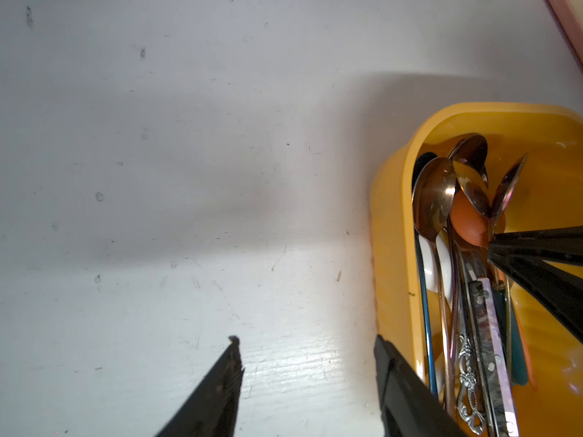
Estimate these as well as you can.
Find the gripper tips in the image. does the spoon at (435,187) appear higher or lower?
higher
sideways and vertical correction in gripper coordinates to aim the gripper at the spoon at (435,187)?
87 millimeters right / 27 millimeters up
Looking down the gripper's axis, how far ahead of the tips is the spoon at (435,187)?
96 millimeters
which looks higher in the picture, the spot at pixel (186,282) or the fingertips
the spot at pixel (186,282)
